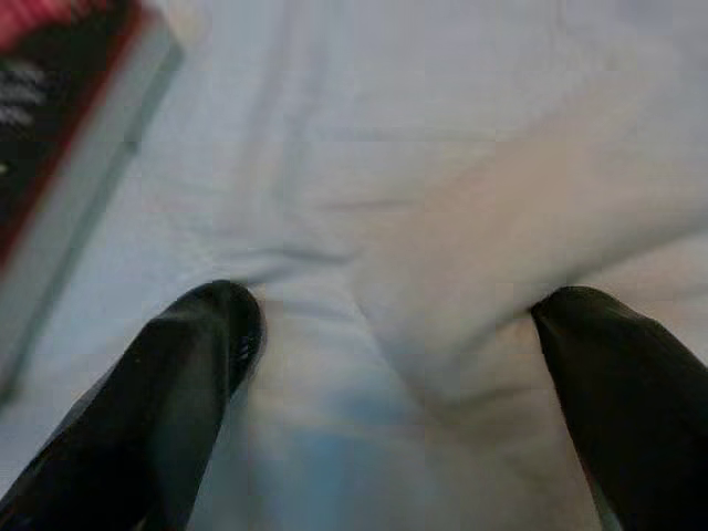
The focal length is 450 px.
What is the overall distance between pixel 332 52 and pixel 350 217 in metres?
0.05

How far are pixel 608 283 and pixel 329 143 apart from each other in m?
0.07

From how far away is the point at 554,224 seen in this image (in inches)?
3.53

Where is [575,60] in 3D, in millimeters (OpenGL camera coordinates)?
(56, 50, -111)

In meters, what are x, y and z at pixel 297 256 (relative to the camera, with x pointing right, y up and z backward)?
(-0.013, 0.001, -0.104)

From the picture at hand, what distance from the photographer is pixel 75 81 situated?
10.5 cm

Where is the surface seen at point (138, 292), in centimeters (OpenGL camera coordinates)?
(-5.1, -0.8, -10.6)

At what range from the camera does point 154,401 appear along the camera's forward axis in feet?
0.20

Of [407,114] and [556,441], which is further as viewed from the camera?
[407,114]

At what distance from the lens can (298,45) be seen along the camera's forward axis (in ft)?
0.39

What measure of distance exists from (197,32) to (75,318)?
0.268 feet

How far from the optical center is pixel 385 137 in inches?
4.31

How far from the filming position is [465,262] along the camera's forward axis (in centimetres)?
9.2

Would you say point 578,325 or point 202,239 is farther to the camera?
point 202,239

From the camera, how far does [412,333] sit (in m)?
0.09

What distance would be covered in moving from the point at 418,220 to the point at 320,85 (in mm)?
46

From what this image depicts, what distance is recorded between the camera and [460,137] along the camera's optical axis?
10.8cm

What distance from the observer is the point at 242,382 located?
0.315 feet

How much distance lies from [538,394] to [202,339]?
0.212ft

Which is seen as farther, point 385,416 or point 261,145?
point 261,145

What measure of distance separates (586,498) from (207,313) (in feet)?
0.26
